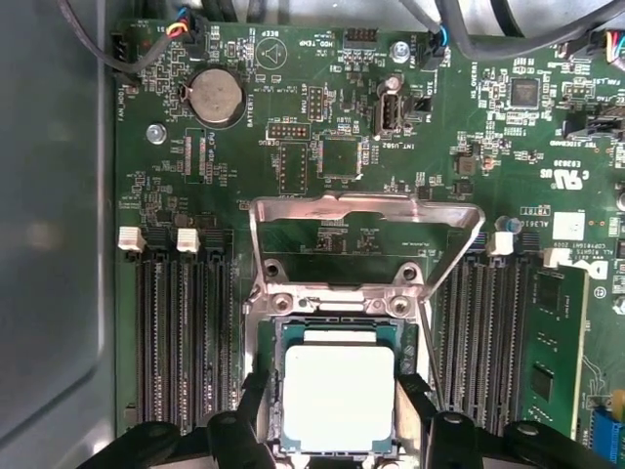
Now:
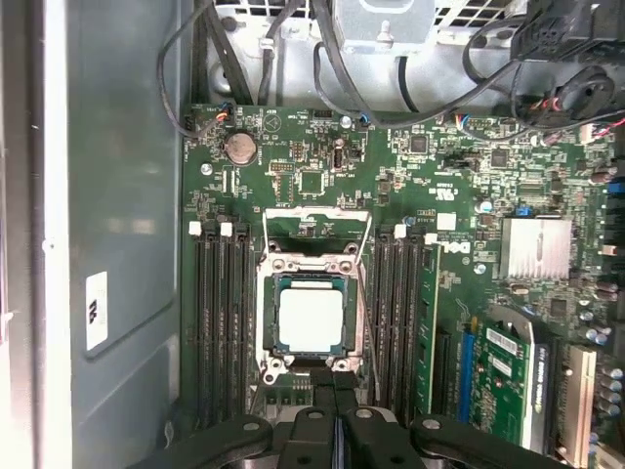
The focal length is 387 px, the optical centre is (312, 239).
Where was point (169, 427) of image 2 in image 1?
out of view
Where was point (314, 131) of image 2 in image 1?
[345, 68]
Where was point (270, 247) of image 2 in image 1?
[269, 271]
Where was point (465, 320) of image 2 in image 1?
[596, 392]
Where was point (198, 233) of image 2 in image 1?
[138, 246]
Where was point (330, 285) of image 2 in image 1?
[373, 338]
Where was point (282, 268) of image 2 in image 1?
[289, 307]
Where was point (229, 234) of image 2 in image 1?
[192, 248]
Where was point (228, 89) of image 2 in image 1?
[197, 3]
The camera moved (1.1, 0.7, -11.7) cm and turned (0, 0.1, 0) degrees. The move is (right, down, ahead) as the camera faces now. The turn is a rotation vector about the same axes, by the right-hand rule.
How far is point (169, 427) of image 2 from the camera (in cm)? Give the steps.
Match in image 1: out of view, so can't triangulate
Depth ≈ 26.3 cm
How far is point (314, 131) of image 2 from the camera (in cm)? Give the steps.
Match in image 1: (345, 68)
Lens distortion: small
With the camera's turn undone = (345, 68) rotated by (0, -0.1, 0) degrees = (344, 68)
Disparity in y = 68 − 131 = -63 px
Pixels from centre = 68 − 239 = -171 px
Depth = (focal length × move down − pixels from centre × move ahead) ÷ disparity = (387 × 0.7 − (-171) × (-11.7)) ÷ (-63) = (270.9 − 2000.7) ÷ (-63) = -1729.8 ÷ (-63) = 27.5 cm
